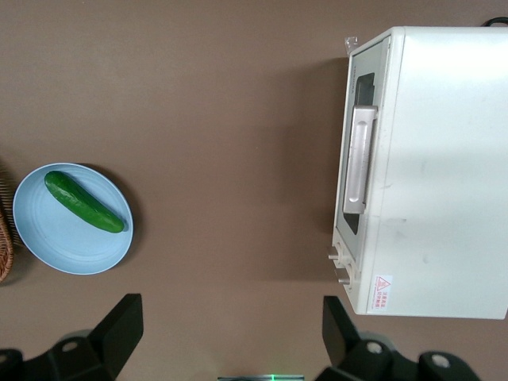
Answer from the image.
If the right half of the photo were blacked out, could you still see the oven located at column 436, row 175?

no

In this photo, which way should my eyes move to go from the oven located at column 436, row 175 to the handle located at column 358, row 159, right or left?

left

